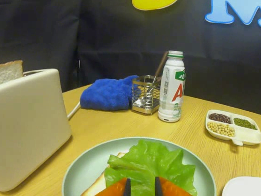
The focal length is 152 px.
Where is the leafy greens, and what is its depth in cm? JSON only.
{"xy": [149, 163], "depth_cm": 20.1}
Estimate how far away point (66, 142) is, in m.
0.31
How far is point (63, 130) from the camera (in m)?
0.27
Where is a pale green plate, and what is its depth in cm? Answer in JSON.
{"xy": [79, 169], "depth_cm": 20.4}
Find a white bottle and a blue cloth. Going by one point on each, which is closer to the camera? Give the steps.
White bottle: at (171, 86), depth ~ 35.7 cm
Blue cloth: at (108, 93), depth ~ 46.2 cm
Compare the depths: 35.7 < 46.2
Closer: white bottle
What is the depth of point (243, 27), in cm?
36.5
